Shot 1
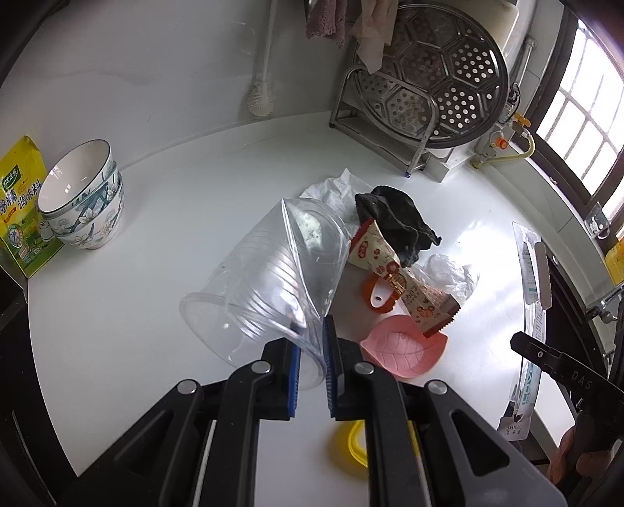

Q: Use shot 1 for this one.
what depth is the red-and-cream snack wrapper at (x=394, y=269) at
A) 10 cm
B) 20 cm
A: B
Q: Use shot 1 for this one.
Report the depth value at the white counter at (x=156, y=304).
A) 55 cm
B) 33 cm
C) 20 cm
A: C
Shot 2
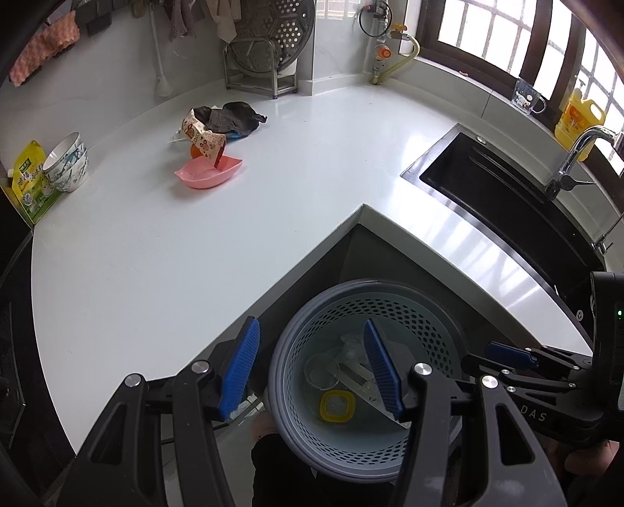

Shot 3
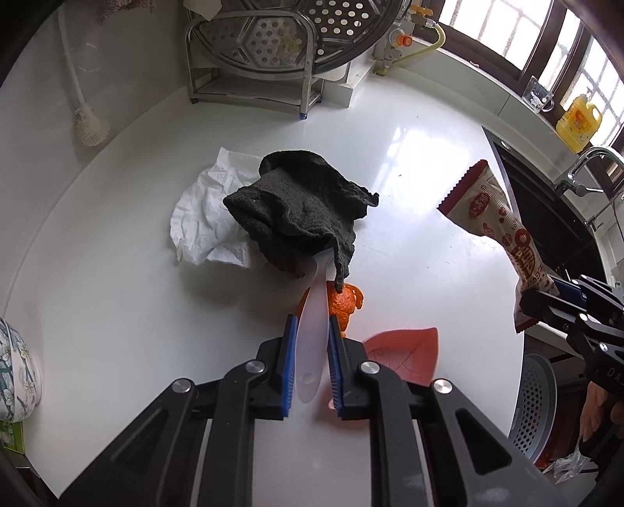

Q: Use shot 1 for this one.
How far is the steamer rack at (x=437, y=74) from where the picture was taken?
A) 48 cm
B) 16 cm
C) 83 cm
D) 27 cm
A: D
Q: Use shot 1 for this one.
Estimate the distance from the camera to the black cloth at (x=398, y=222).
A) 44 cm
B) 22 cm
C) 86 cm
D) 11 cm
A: B
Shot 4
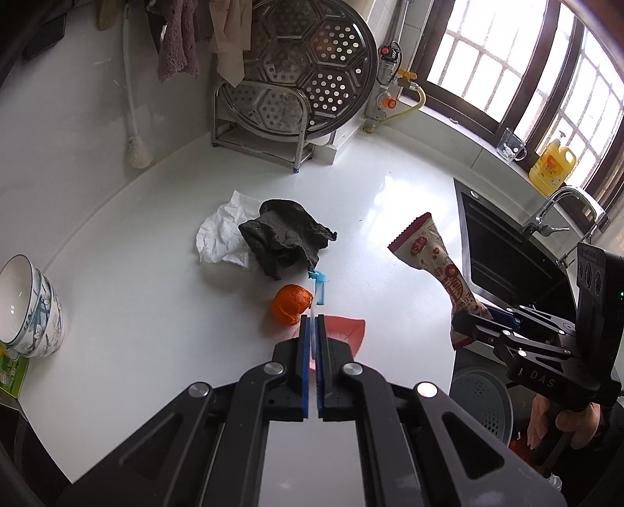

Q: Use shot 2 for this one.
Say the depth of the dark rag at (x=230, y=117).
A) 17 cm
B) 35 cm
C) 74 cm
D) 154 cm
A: B
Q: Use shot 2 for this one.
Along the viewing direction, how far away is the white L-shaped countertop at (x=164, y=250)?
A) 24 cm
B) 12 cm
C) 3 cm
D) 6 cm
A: A
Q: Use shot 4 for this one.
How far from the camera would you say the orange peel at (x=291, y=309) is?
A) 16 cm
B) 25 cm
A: B
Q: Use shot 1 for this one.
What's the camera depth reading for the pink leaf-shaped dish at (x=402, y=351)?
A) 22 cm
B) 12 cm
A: A
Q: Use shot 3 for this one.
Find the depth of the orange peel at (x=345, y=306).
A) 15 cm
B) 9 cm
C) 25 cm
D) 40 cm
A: A
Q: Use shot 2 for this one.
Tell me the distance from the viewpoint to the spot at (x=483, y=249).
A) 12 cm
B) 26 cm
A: B
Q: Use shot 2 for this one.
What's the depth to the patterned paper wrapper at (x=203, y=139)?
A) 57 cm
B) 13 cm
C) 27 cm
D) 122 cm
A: C
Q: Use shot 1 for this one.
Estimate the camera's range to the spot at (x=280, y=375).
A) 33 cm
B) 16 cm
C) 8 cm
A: C
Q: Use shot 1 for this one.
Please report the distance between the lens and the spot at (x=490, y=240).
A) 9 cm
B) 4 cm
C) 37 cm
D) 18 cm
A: C
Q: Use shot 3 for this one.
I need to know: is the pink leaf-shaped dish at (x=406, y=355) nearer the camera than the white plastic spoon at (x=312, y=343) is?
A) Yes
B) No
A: B
